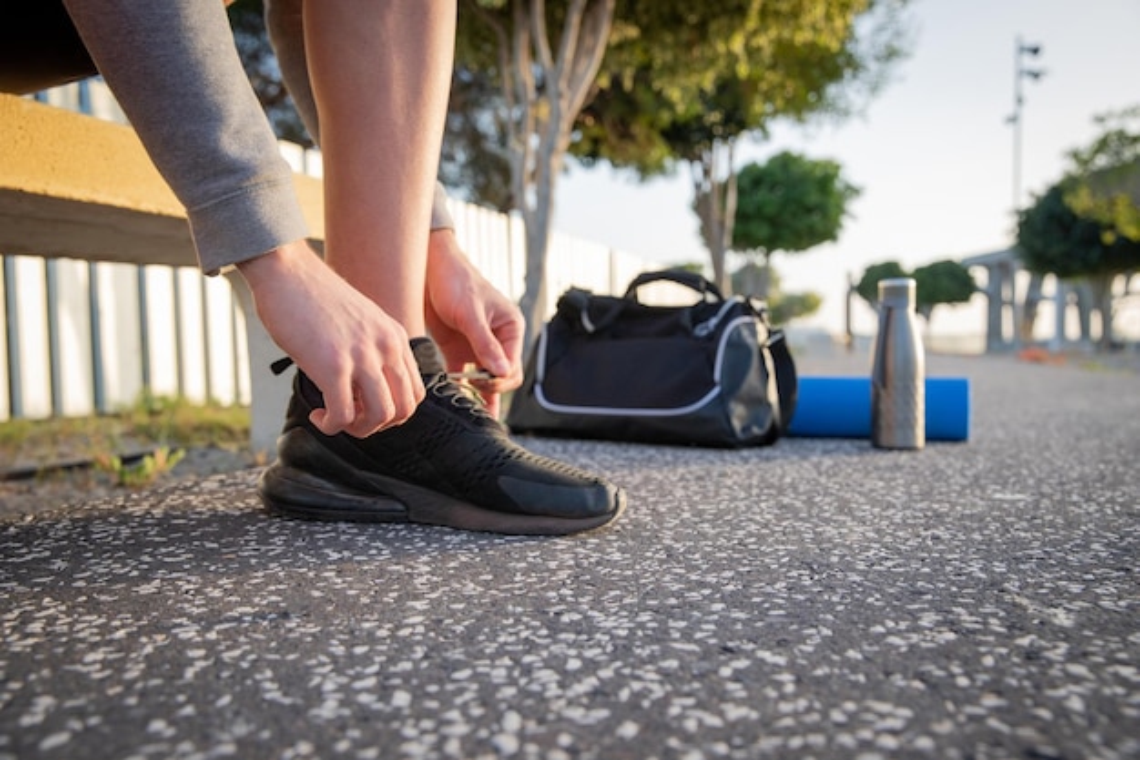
The black duffel bag located at (660, 369) is how far from the camera? Answer in inches. Roughly is fine. Number only.
Answer: 58
Camera distance of the black sneaker located at (430, 471)? Answer in inches. Roughly is fine. Number only.
Answer: 36
dist the stainless steel water bottle located at (898, 370) to the black sneaker located at (430, 471)? Answer in inches. Roughly is fine. Number only.
Answer: 30
What's the z-distance of the rolled yoga mat located at (855, 409) from the camera? Answer in inches. Roughly is fine. Number only.
Answer: 60
Camera-to-stainless steel water bottle located at (898, 370) range? Answer in inches. Roughly is fine. Number only.
Answer: 56
How far away from the viewer does point (212, 148) sit? Answer in inches. Roughly is fine. Number only.
Answer: 29
What depth does the camera see the sneaker sole located at (405, 507) at? Answer in inches. Roughly is fine. Number only.
Answer: 37
Need depth of point (213, 250) from the camera. Answer in inches. Roughly is fine. Number only.
Answer: 29
